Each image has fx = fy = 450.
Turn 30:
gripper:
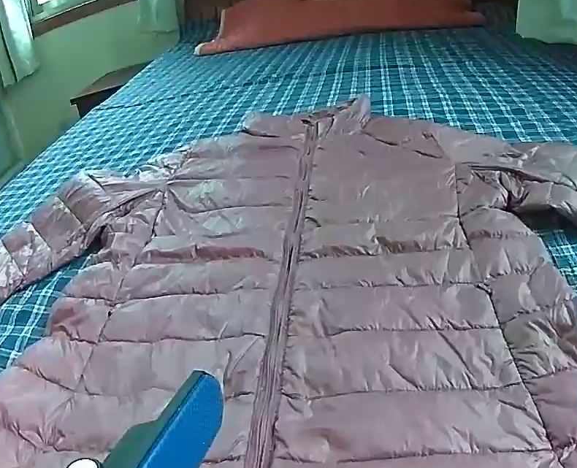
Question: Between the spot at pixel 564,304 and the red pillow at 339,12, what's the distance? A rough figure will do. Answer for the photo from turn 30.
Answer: around 1.51 m

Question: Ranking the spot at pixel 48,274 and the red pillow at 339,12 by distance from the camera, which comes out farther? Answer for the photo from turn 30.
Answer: the red pillow at 339,12

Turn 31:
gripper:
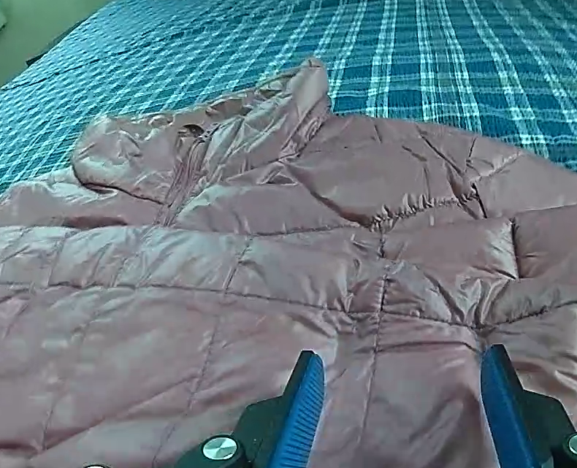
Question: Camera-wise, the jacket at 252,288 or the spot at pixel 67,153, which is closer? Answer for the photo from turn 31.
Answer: the jacket at 252,288

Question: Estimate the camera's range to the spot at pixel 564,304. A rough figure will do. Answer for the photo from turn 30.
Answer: around 0.25 m

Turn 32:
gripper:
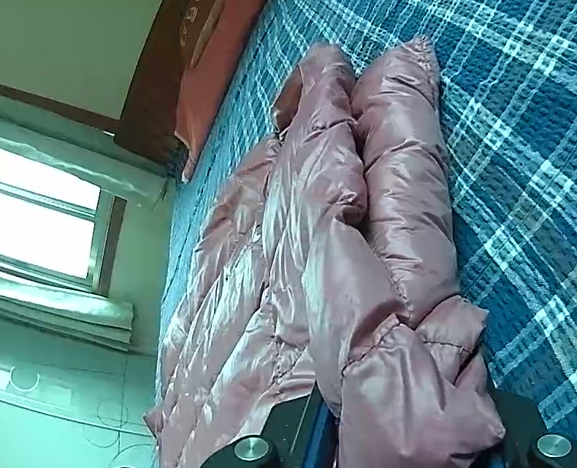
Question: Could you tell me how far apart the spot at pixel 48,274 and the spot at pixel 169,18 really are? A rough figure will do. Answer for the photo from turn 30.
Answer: around 1.84 m

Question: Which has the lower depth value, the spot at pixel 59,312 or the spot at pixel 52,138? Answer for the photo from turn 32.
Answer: the spot at pixel 52,138

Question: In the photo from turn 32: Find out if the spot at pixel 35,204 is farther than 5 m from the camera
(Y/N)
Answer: N

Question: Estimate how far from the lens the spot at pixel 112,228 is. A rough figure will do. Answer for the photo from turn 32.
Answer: around 2.63 m

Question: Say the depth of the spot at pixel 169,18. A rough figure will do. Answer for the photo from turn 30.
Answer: around 1.94 m

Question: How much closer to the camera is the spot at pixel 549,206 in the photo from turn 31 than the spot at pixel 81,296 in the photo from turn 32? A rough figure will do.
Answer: 2.65 m

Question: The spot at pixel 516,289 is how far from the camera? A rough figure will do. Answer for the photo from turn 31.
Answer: around 0.15 m

